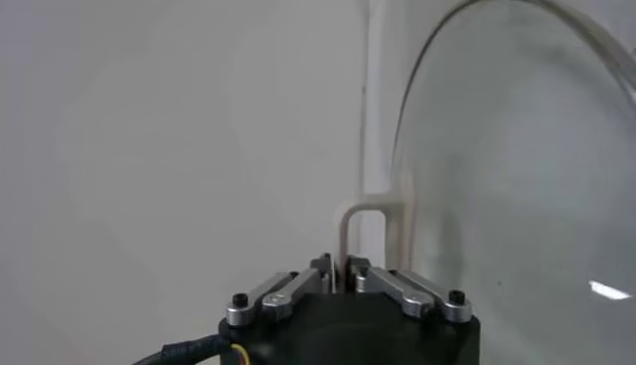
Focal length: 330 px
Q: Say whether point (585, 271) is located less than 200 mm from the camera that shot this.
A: yes
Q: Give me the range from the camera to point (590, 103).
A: 113 mm
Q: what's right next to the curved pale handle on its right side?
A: a big round see-through panel with a pale rim is just to the right of the handle.
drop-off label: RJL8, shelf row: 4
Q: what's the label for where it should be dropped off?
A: RJL8
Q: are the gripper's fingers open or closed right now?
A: pretty much closed
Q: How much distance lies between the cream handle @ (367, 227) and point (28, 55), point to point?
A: 580 mm
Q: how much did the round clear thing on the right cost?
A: can't tell from the photo
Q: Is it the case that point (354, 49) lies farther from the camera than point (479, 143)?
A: yes
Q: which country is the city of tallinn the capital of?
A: tallinn is the capital of estonia.
